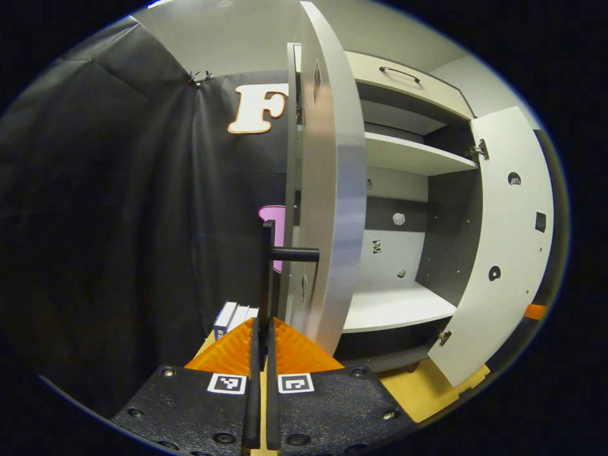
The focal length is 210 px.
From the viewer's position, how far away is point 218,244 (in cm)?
72.0

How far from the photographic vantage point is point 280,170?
70.3 cm

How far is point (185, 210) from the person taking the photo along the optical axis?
27.17 inches

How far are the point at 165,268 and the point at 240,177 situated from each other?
47.0cm

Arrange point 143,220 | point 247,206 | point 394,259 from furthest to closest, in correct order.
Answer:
1. point 247,206
2. point 394,259
3. point 143,220

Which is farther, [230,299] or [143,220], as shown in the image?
[230,299]

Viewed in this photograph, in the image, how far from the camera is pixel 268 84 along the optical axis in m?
0.654

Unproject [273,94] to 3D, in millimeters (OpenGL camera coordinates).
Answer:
(-92, 625, -661)

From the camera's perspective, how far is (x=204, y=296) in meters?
0.742

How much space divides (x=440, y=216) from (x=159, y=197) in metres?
0.922

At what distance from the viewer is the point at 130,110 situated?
0.314 metres

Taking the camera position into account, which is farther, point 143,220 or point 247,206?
point 247,206

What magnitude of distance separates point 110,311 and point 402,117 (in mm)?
1038

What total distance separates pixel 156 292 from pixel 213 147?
64.6 cm

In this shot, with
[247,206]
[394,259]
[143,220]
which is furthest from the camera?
[247,206]

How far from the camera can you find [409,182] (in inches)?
23.72

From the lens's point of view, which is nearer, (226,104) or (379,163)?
(379,163)

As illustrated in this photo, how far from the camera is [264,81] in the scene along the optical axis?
0.653 metres

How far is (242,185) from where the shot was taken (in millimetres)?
702

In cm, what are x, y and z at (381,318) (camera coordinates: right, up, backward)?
(20.2, -24.9, -43.0)

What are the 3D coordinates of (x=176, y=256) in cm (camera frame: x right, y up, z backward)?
(-46.5, -12.3, -63.1)

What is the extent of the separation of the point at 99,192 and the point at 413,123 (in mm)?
909

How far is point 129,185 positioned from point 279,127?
1.877ft
